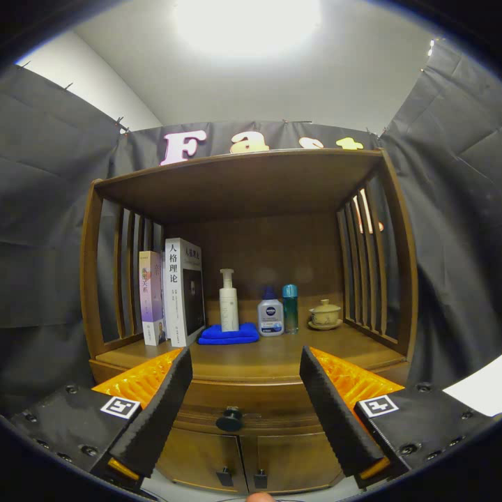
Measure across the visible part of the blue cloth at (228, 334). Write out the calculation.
Physical span ≈ 12.4 cm
Edges: (200, 336), (257, 332)
Span in pixels = sqrt((257 - 200)^2 + (336 - 332)^2) = 57 px
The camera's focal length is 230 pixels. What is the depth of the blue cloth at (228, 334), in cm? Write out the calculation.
Distance = focal length * physical span / span in pixels = 230 * 12.4 / 57 = 50.0 cm
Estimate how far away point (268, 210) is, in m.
0.60
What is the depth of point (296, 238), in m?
0.64
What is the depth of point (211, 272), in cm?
65.1
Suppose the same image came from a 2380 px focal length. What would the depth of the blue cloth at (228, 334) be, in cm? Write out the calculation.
Distance = focal length * physical span / span in pixels = 2380 * 12.4 / 57 = 517.8 cm
